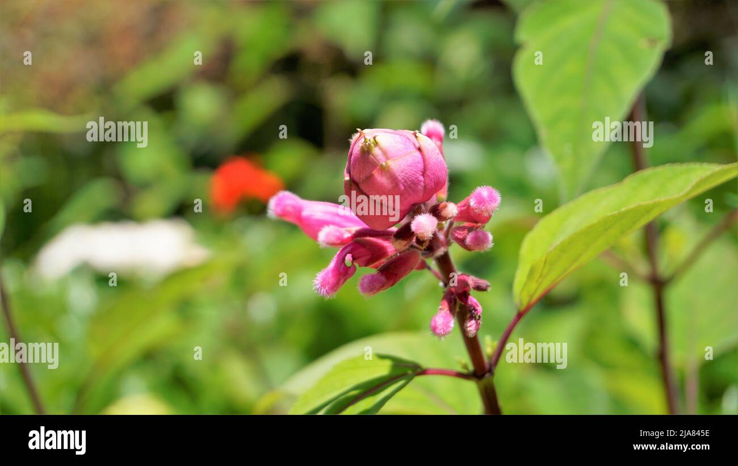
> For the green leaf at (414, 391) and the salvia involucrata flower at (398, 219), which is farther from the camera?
the green leaf
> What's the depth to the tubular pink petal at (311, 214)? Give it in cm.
approx. 28.3 centimetres
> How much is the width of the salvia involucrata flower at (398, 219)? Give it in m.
approx. 0.059 metres
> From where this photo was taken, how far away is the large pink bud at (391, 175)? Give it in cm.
approx. 25.1 centimetres
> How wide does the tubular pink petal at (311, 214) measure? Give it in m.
approx. 0.010 metres
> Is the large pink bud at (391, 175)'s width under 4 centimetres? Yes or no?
yes
